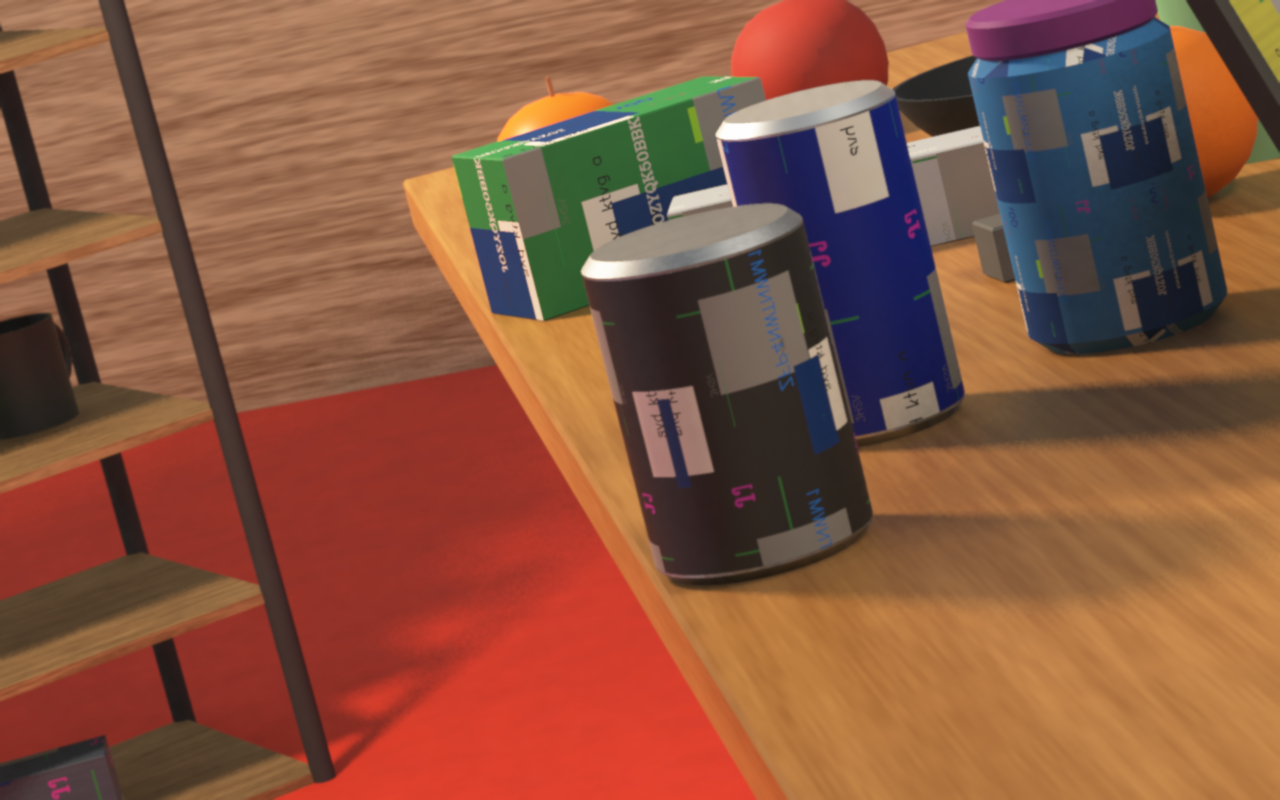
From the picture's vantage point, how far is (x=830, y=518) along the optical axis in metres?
1.285

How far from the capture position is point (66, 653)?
10.809 ft

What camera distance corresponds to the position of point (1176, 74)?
1473 millimetres

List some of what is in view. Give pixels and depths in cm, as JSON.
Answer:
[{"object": "box", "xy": [589, 187], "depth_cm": 182.0}]

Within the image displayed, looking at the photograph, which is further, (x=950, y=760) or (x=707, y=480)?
(x=707, y=480)

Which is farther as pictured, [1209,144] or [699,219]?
[1209,144]

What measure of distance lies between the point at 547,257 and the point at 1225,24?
64.7cm

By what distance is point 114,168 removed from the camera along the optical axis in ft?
16.506

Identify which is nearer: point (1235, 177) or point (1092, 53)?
point (1092, 53)

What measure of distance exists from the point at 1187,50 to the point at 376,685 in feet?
6.704

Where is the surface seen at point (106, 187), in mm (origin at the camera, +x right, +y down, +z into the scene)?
(-676, -269, 5041)

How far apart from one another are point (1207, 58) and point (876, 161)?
0.319 m

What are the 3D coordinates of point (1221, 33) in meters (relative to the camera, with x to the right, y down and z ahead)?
(0.176, -0.111, 1.208)

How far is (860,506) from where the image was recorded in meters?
1.297

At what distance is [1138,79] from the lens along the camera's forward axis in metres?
1.455

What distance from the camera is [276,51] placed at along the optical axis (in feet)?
16.179

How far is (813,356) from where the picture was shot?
4.202 ft

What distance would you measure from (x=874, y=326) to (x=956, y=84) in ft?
2.016
